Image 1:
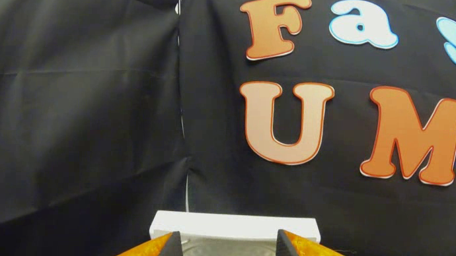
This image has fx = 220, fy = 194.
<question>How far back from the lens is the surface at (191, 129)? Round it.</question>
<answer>93 cm</answer>
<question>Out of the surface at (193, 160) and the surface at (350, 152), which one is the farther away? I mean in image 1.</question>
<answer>The surface at (193, 160)</answer>
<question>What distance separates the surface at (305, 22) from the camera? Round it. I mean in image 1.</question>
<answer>63 cm</answer>
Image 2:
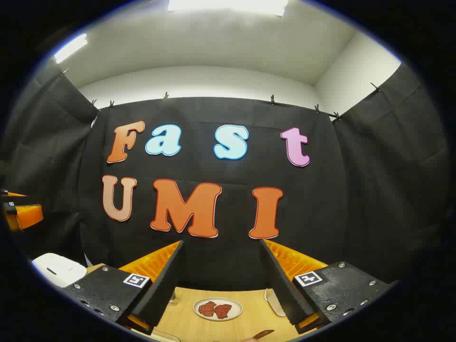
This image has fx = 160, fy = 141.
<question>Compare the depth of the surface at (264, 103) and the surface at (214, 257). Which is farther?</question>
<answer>The surface at (264, 103)</answer>
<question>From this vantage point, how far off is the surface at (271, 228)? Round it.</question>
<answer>69 cm</answer>
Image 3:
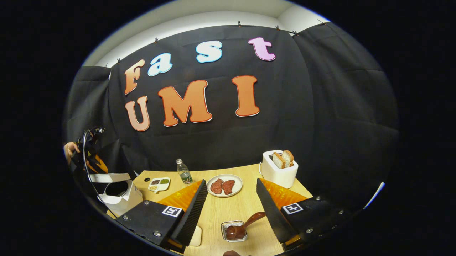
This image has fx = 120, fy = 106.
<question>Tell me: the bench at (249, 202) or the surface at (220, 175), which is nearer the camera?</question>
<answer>The bench at (249, 202)</answer>
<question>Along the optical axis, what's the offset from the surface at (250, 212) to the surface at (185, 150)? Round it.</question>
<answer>43 cm</answer>
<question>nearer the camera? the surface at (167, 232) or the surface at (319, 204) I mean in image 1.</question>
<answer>The surface at (167, 232)</answer>
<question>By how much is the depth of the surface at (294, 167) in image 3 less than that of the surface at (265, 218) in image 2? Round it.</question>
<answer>29 cm</answer>
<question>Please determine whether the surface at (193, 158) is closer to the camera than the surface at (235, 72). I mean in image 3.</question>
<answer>No</answer>
